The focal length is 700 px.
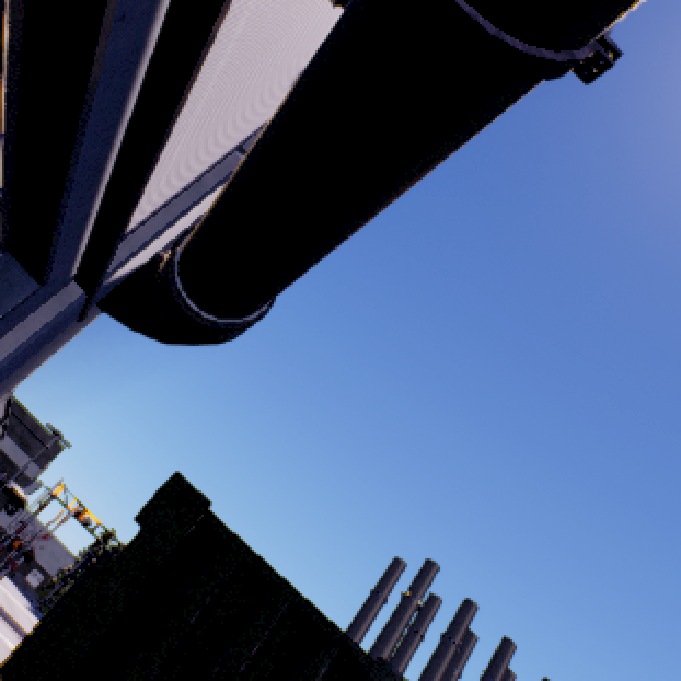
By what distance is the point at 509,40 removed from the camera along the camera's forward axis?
281 cm

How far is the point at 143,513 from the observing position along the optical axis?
259 centimetres

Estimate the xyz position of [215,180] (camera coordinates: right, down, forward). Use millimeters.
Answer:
(-1479, -1943, 8065)

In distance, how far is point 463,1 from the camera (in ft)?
9.02

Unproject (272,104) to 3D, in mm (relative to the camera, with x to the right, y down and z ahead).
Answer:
(-770, -2714, 7568)

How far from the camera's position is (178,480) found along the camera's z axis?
266 centimetres

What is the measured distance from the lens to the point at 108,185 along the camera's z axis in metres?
5.03

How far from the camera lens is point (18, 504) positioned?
195 ft

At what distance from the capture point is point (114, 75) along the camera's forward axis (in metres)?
3.41

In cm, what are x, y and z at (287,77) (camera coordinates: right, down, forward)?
(-55, -279, 698)

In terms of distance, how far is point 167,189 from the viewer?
22.9 feet

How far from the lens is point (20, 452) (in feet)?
200
